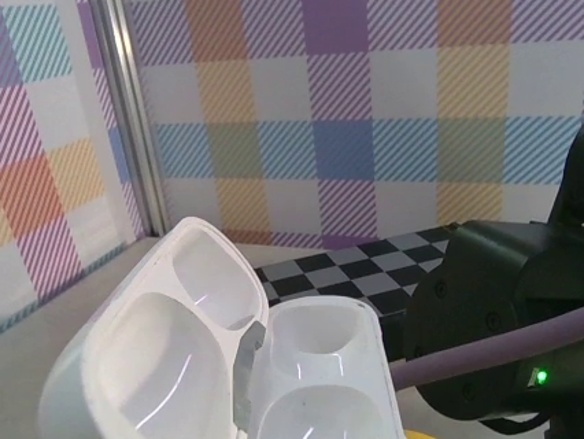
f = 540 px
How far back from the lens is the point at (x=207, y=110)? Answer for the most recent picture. 83.9 cm
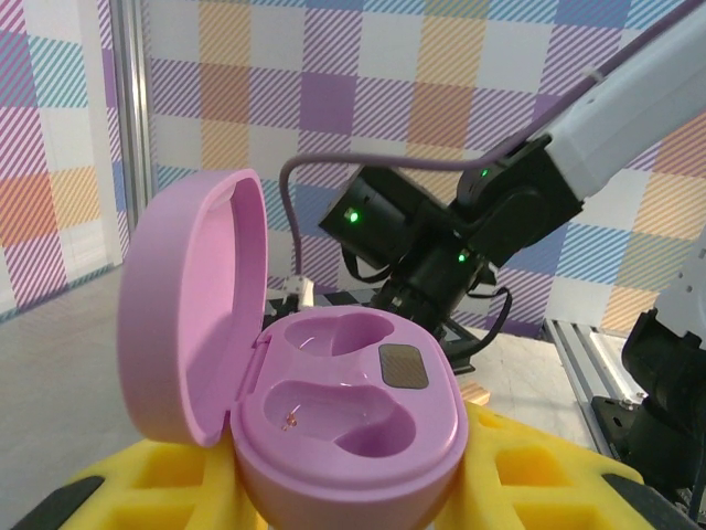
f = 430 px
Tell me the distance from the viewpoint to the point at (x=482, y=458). 6.4 cm
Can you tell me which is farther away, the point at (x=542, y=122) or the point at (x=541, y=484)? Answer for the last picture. the point at (x=542, y=122)
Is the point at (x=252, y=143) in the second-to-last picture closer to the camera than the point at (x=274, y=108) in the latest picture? no
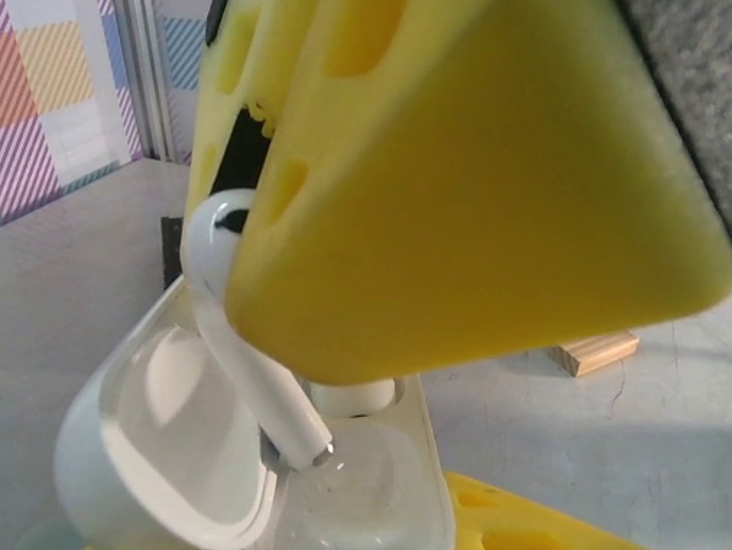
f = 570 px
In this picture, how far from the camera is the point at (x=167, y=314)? 6.7 cm
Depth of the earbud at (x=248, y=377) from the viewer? 6.2 cm
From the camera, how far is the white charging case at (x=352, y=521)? 5.8 cm
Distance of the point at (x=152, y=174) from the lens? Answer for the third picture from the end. 89.9 cm
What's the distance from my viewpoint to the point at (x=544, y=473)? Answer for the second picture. 6.6 cm
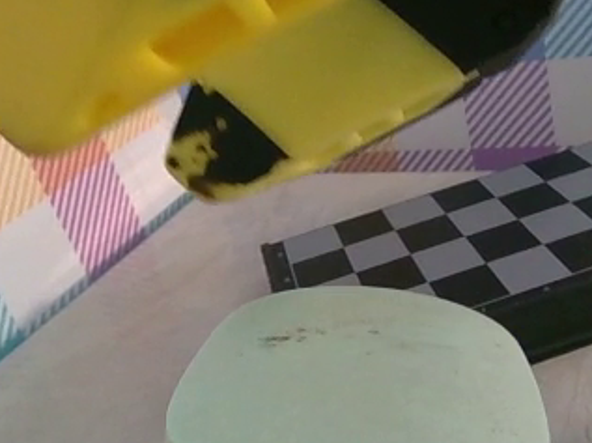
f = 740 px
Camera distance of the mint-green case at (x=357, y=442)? 7.1 cm
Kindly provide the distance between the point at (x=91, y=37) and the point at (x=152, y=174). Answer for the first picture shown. 21.8 cm
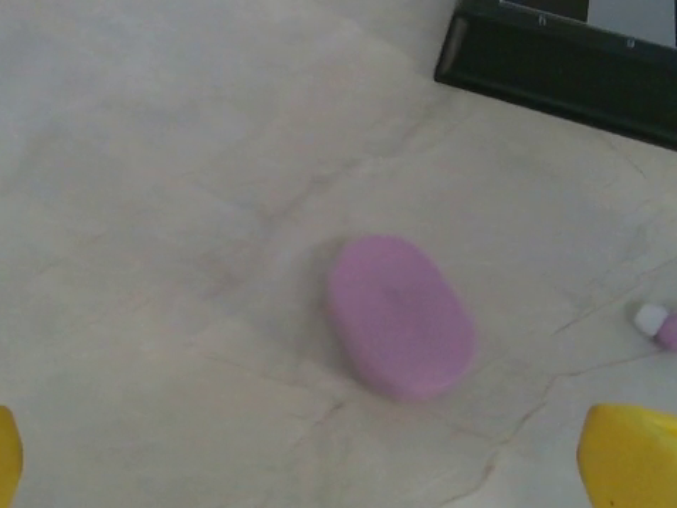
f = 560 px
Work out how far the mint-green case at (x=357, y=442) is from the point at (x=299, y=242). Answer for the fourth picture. 49.0 cm
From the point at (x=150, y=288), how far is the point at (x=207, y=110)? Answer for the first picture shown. 79.7 cm
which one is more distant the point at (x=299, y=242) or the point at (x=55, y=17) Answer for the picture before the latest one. the point at (x=299, y=242)
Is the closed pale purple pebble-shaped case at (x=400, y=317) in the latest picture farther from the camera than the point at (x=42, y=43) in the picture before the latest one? yes
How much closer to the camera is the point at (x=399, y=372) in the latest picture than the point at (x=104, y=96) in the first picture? 64.9 cm
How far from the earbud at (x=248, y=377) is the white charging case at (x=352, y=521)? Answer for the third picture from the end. 1.9 cm
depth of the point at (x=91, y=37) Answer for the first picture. 81.7 cm
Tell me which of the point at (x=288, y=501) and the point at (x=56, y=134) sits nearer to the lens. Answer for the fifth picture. the point at (x=288, y=501)
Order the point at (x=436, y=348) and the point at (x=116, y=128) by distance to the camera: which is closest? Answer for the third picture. the point at (x=436, y=348)
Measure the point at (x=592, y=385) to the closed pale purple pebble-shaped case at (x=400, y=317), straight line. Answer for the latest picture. 7.7 cm
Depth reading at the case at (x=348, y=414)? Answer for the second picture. 7.3 cm
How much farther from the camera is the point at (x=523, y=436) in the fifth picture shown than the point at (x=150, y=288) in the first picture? 13.4 cm
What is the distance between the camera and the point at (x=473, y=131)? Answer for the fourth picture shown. 75.0 cm
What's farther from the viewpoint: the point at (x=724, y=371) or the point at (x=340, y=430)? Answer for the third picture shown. the point at (x=724, y=371)
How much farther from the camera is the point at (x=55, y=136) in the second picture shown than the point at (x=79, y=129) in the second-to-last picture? 53.9 cm
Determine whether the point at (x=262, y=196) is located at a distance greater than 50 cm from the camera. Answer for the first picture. yes
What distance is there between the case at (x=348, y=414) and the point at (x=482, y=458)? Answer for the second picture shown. 2.2 cm
